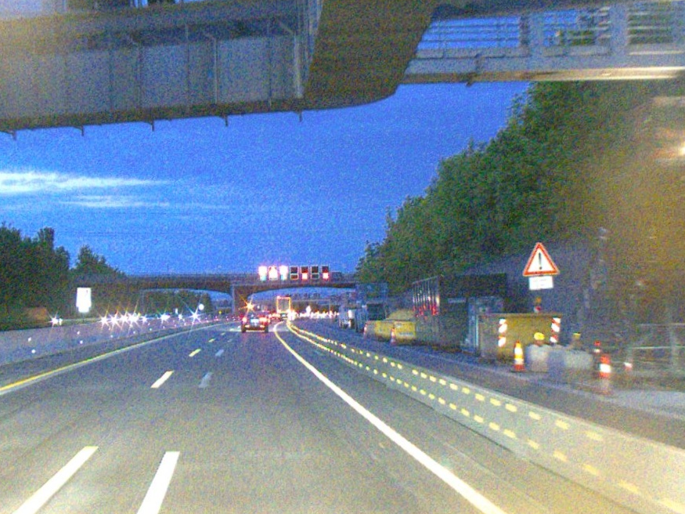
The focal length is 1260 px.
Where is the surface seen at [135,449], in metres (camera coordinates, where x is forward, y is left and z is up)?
(13.62, 2.26, -2.00)

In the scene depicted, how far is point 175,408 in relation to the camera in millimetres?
19272

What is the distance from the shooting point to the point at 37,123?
939 inches

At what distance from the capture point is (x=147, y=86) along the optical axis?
23.4 metres

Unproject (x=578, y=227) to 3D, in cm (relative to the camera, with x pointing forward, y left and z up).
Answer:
(4156, -762, 90)

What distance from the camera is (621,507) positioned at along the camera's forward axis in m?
9.99

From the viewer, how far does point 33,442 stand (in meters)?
14.3

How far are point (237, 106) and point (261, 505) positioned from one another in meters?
14.5

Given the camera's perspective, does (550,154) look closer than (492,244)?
Yes

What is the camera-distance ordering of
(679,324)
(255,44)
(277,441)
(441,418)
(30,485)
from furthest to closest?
(679,324) > (255,44) > (441,418) > (277,441) > (30,485)

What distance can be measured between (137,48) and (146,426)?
9.42 meters

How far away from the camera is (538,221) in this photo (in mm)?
52326

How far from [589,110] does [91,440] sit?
1325 inches

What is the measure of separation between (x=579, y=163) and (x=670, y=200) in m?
15.0

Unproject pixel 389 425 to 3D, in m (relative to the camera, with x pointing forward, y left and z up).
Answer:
(16.70, -0.61, -2.13)

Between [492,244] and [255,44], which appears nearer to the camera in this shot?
[255,44]

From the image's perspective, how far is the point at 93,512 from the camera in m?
9.50

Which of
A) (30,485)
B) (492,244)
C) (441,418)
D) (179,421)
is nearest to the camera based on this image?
(30,485)

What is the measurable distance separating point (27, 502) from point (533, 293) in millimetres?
37356

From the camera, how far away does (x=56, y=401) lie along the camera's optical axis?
20.6 metres

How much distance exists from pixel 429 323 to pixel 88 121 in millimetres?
26640

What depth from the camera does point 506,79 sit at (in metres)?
29.6
